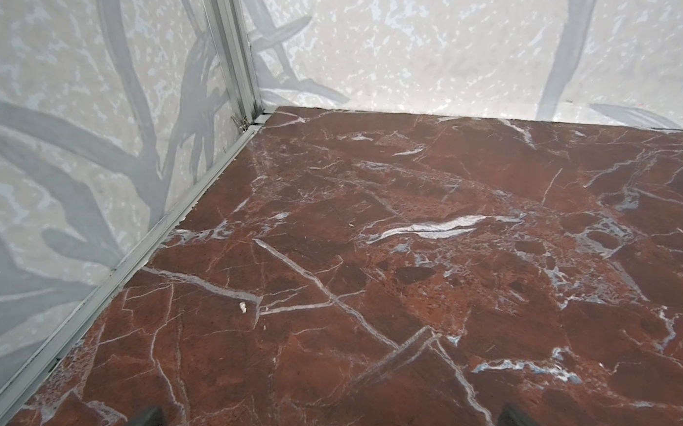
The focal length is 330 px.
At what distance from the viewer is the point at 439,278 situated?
0.761 feet

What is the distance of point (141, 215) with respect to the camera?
35.4cm

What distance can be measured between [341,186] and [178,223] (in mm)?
152

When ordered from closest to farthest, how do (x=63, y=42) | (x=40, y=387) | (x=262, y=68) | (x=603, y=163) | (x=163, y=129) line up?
(x=40, y=387) → (x=63, y=42) → (x=603, y=163) → (x=163, y=129) → (x=262, y=68)

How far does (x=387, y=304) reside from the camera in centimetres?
21.8

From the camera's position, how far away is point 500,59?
394 millimetres

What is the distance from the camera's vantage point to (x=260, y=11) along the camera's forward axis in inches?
17.04

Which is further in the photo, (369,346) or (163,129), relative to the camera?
(163,129)

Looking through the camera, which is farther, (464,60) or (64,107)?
(464,60)

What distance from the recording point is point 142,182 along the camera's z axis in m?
0.351

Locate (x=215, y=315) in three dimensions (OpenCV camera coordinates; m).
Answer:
(-0.086, 0.066, 0.220)

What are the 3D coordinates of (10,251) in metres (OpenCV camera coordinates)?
(-0.251, 0.027, 0.242)

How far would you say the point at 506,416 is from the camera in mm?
89

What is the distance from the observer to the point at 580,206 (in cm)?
27.7

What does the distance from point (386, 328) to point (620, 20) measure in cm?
37.7

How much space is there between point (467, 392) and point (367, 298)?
79mm

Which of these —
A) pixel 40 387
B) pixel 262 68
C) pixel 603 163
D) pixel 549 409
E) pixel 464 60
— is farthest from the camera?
pixel 262 68

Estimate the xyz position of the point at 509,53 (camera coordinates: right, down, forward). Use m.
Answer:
(0.188, -0.167, 0.388)

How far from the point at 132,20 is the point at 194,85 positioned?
92 millimetres

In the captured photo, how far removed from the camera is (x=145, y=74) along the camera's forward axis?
34.4 cm

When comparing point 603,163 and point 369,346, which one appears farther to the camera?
point 603,163

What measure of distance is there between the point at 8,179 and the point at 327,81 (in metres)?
0.348

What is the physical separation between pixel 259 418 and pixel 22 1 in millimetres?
315
